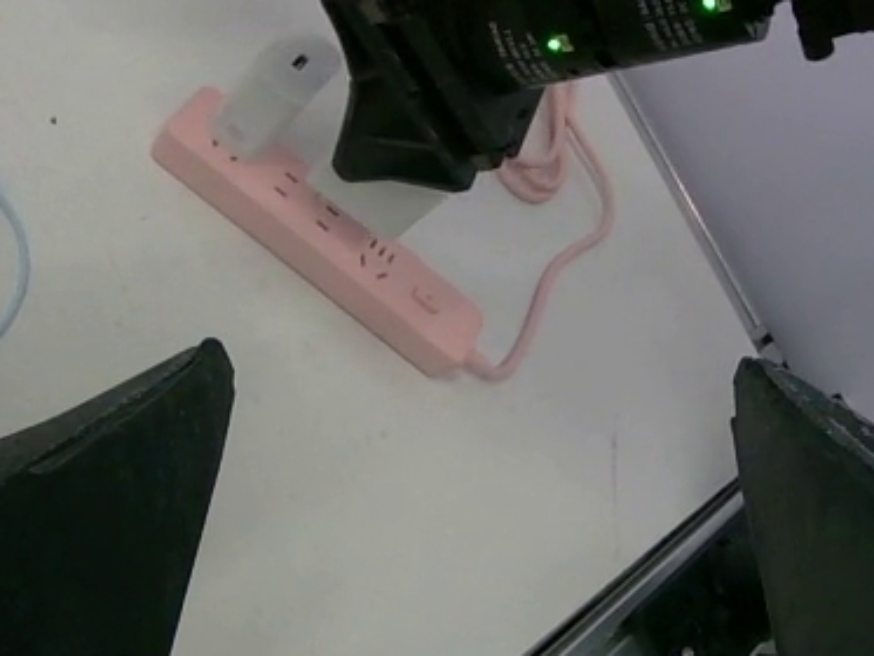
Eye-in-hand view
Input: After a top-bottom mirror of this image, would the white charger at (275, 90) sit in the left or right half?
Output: left
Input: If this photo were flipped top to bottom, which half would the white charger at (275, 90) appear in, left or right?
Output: left
